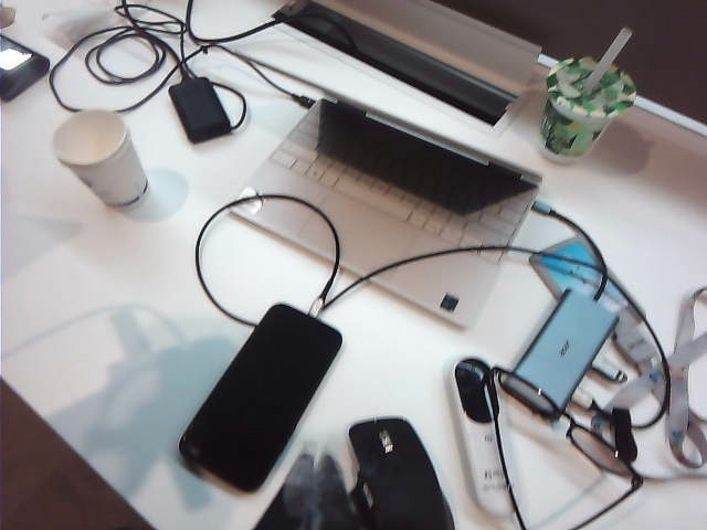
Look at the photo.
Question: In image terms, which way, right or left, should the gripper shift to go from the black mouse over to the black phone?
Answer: left

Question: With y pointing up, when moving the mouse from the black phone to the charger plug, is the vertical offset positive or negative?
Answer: positive

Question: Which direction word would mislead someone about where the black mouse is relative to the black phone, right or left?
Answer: left

